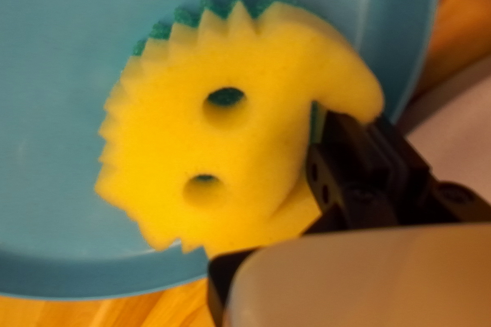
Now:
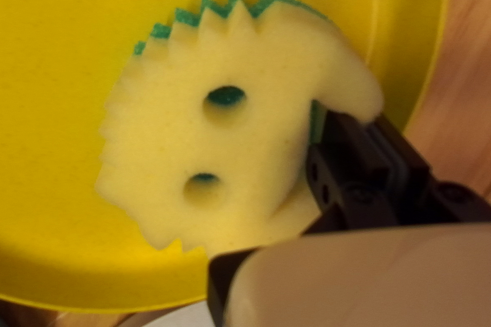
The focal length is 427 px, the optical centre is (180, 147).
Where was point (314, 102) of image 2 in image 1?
moved
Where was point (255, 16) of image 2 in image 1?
moved
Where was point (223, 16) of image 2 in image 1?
moved
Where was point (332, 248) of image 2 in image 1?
on the gripper
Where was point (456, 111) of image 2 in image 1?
out of view
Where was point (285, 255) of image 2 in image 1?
on the gripper
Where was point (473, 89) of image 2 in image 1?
out of view
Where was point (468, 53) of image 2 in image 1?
out of view
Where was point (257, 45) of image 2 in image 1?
moved
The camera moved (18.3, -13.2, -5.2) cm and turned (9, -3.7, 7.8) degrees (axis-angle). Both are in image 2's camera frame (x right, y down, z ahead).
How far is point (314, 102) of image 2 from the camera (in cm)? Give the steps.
In image 1: it moved, so can't triangulate
Depth ≈ 14.3 cm
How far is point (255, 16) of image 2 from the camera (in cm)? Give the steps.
In image 1: it moved, so can't triangulate
Depth ≈ 14.1 cm
